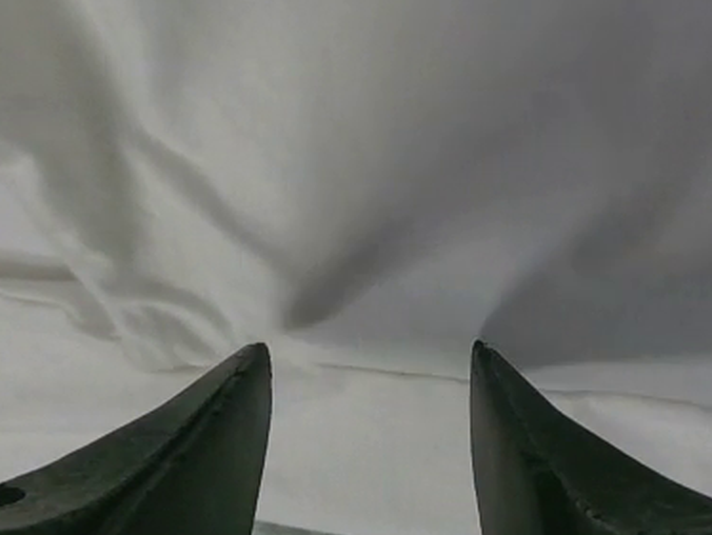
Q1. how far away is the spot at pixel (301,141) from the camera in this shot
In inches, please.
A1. ~5.3 in

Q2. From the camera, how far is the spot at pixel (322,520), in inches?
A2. ~9.3 in

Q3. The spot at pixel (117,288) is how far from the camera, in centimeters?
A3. ~17.3 cm

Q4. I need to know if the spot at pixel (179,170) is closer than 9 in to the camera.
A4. Yes

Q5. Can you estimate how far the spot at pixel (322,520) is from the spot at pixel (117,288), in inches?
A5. ~4.2 in

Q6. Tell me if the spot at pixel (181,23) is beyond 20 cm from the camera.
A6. No

